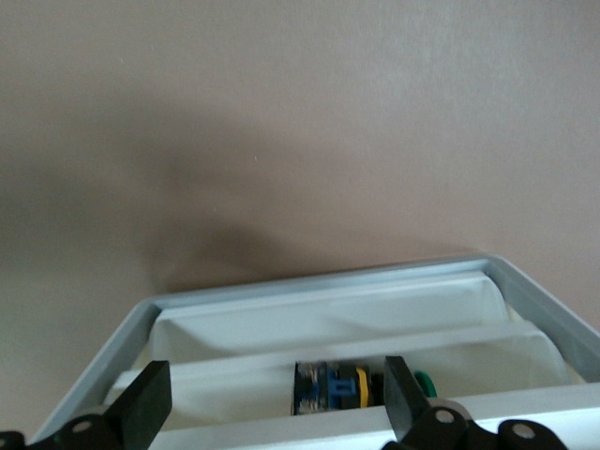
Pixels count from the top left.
(1) How far does the hand need to go straight ahead to be even with the white drawer @ column 234, row 398?
Solution: The white drawer @ column 234, row 398: 4.6 cm.
(2) How far do the fingertips need to slide left or right to match up with the white drawer @ column 234, row 398?
Solution: My estimate is 3.0 cm left.
